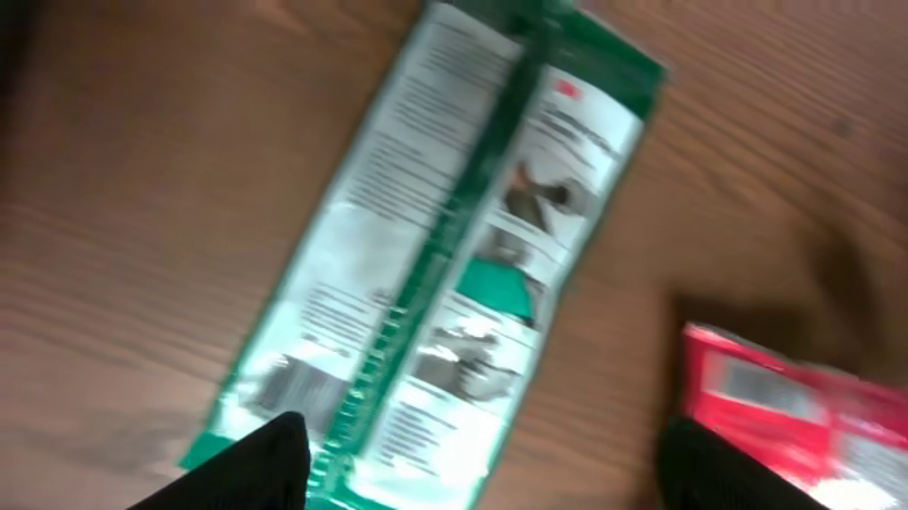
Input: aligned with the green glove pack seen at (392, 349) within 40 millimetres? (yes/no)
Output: No
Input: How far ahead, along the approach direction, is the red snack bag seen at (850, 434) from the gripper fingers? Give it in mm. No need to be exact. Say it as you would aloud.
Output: One hundred nine millimetres
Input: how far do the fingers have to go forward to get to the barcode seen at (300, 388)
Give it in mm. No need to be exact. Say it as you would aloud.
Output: One hundred ten millimetres
